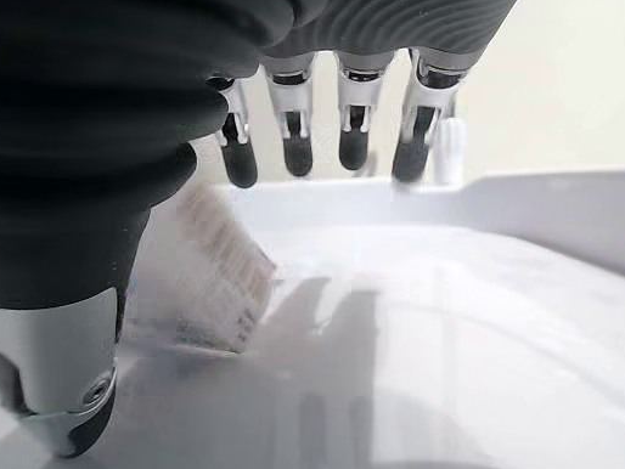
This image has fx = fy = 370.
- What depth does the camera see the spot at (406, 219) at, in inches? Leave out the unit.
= 14.7
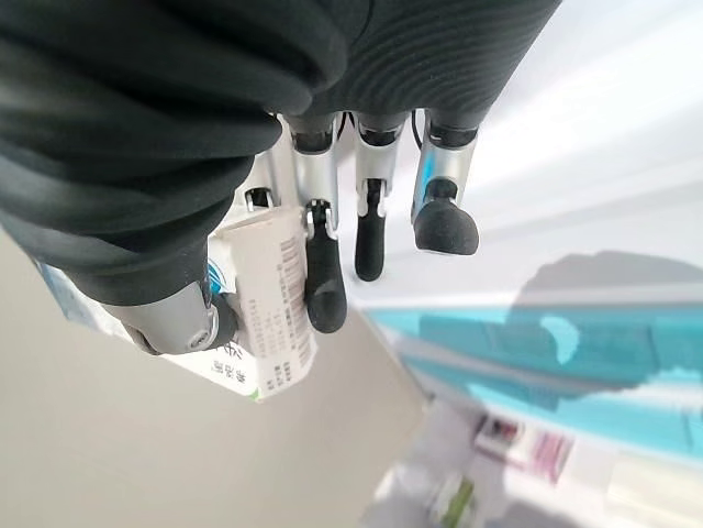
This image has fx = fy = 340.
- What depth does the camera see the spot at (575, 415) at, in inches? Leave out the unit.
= 12.9
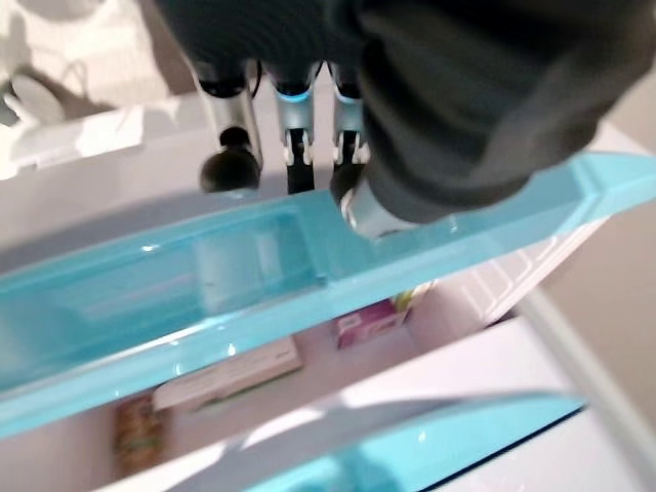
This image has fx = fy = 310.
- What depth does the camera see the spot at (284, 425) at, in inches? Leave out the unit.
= 7.5
